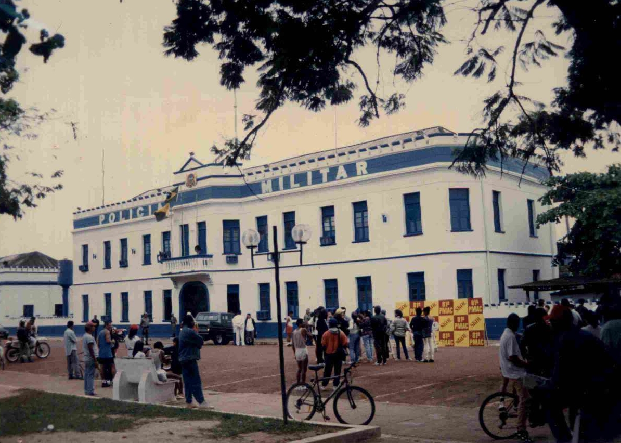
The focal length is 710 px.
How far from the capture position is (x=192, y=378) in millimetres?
13188

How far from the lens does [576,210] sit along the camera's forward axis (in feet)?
93.2

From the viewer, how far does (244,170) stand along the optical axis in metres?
40.2

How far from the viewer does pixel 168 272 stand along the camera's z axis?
41.0 meters

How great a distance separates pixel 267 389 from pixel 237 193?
24417 millimetres

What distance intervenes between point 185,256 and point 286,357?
17.6 metres

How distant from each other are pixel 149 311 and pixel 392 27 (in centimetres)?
3430

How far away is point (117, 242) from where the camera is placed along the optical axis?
4656 cm

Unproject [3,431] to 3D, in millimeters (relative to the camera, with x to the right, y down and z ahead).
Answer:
(-4643, 3186, 10750)

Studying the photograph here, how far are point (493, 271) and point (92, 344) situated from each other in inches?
792

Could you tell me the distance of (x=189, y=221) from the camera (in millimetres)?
41094

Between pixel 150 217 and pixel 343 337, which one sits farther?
pixel 150 217

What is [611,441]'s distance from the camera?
728 centimetres

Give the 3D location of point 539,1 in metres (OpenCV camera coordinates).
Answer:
(3.69, -3.56, 11.46)

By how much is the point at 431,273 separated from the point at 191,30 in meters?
21.9

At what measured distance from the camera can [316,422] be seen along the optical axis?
10.8m

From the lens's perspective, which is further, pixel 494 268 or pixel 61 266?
pixel 61 266

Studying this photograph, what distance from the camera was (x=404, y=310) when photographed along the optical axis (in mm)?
28953

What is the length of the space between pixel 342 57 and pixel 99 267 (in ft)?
128

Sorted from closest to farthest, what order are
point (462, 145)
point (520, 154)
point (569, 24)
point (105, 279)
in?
point (569, 24), point (520, 154), point (462, 145), point (105, 279)

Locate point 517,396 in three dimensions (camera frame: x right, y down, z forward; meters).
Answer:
(2.85, 2.42, 9.78)

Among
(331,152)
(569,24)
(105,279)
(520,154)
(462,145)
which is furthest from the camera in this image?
(105,279)

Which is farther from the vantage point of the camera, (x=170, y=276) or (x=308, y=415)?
(x=170, y=276)
